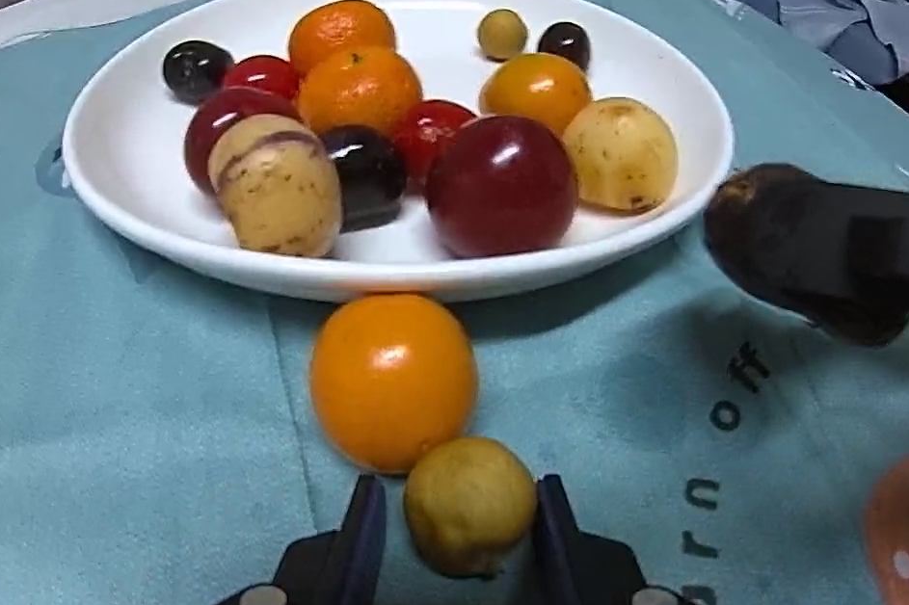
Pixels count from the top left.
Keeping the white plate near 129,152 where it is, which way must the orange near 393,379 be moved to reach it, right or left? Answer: left
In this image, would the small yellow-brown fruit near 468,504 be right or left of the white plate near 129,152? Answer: right
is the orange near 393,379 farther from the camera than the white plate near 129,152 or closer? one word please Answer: closer
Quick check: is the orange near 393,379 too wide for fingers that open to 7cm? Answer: no
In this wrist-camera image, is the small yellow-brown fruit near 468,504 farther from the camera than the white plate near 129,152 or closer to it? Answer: closer
